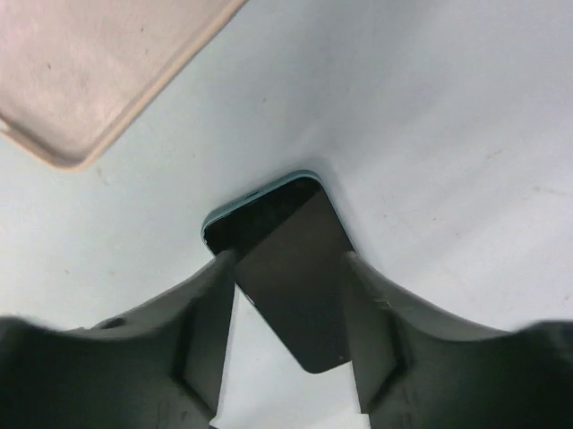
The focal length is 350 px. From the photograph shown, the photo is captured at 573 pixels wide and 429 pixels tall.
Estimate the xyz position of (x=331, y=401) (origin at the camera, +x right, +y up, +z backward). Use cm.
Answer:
(3.4, -15.4, -29.0)

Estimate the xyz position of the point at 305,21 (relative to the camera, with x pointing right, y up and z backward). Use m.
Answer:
(0.006, 0.082, -0.145)

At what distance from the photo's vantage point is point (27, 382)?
3.6cm

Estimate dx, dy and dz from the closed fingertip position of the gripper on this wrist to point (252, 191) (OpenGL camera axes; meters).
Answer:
(-0.019, 0.030, -0.035)

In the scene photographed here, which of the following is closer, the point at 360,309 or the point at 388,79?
the point at 360,309

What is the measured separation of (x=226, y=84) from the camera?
0.156 meters

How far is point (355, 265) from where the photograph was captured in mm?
120

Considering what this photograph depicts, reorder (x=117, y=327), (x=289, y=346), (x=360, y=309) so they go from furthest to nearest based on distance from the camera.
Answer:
(x=289, y=346), (x=360, y=309), (x=117, y=327)

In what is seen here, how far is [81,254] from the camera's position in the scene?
0.196 metres

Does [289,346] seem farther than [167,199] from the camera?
Yes

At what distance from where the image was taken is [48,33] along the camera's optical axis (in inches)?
5.48

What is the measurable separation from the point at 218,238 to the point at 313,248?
5.4 cm

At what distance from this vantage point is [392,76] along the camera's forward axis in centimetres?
15.9

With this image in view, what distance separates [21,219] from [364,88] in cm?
18.7

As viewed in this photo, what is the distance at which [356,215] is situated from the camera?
0.197m

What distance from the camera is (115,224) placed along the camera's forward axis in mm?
188

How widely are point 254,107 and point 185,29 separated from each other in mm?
42

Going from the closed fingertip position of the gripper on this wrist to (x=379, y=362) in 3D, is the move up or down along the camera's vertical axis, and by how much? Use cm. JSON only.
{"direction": "down", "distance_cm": 1.8}

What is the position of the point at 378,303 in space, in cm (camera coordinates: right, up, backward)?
(2.2, -2.2, -8.8)

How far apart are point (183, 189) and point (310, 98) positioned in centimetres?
7.8

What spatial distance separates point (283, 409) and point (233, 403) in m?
0.043

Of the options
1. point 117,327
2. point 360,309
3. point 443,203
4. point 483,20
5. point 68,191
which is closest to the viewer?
point 117,327

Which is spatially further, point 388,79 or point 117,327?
point 388,79

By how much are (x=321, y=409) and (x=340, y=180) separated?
0.214 m

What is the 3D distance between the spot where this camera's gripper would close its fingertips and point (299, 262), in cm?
5.6

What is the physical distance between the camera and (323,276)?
21.2 cm

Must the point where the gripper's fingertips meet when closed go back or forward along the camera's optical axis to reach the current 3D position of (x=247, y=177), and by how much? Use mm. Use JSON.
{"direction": "forward", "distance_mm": 31}
